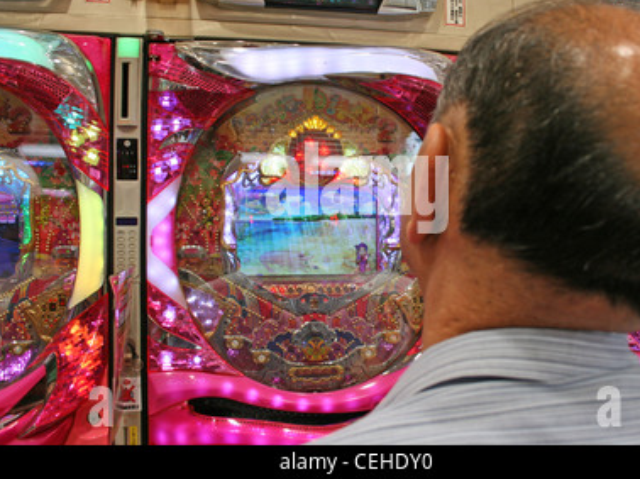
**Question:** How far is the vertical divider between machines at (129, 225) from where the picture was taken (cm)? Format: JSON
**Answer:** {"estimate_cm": 115}

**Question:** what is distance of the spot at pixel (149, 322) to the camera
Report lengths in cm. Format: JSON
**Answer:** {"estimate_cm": 114}

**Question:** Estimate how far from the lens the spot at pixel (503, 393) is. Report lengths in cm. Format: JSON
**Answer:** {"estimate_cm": 58}

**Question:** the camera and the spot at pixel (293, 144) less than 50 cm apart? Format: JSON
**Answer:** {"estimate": false}

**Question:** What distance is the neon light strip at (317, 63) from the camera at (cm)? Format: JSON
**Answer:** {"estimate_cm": 118}

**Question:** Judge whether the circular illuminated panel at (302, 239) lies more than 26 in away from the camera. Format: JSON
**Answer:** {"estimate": true}

